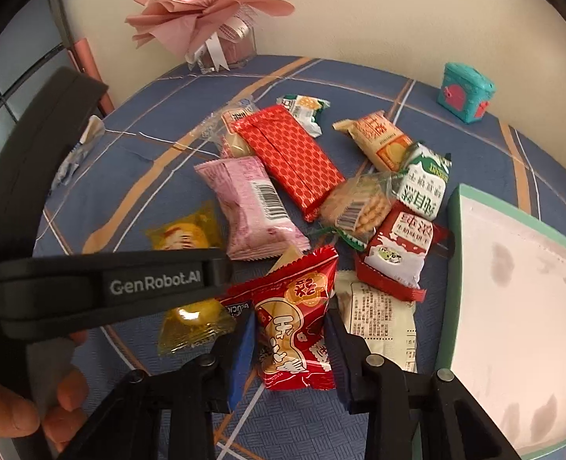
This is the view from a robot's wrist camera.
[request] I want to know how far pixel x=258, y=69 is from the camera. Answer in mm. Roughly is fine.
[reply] 413
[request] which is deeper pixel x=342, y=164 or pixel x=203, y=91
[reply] pixel x=203, y=91
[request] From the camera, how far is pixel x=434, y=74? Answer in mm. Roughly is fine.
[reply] 346
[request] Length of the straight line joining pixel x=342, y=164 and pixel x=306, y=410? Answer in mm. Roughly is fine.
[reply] 219
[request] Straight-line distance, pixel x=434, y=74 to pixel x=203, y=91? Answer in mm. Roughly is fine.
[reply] 463
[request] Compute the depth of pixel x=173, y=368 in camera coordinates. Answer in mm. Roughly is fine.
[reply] 144
